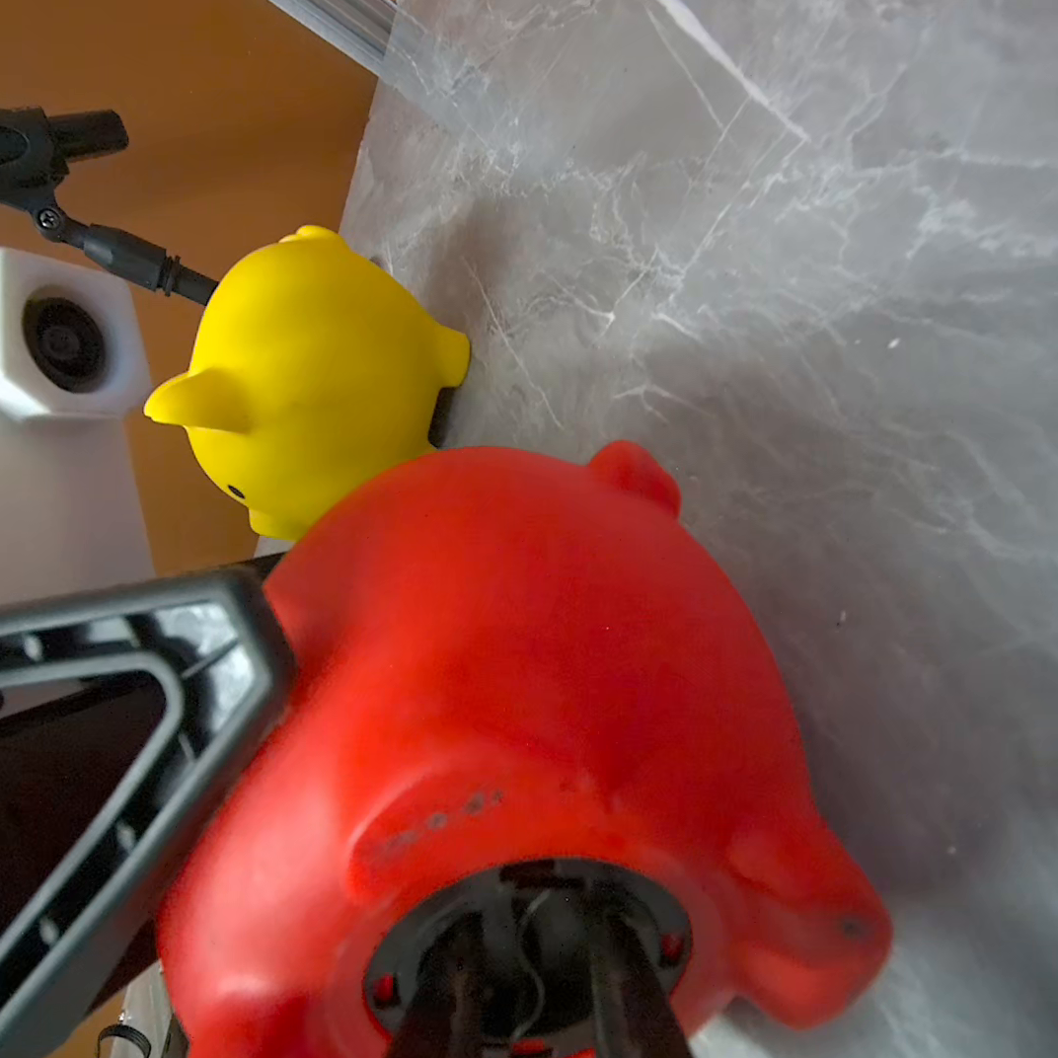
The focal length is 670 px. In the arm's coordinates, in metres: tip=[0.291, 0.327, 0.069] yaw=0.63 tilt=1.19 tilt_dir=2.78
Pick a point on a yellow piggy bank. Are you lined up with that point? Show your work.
Yellow piggy bank: at (325, 360)
Going straight down, the gripper lands at: (542, 950)
Gap right in the image: about -0.122 m
Gap up in the image: about 0.177 m
Image right, in the arm's axes = (cos(yaw), sin(yaw)) = (cos(0.63), sin(0.63)) = (0.808, 0.589)
Image up, in the arm's axes = (-sin(yaw), cos(yaw)) = (-0.589, 0.808)
Move = gap right * image right + gap up * image up = -0.122 * (0.808, 0.589) + 0.177 * (-0.589, 0.808) = (-0.203, 0.071) m
Goal = tip + move = (0.291, 0.327) + (-0.203, 0.071) = (0.088, 0.398) m
Length of the move = sqrt((-0.203)^2 + 0.071^2) = 0.215 m
Lined up (within 0.02 m)? 0.215 >= 0.02, so no
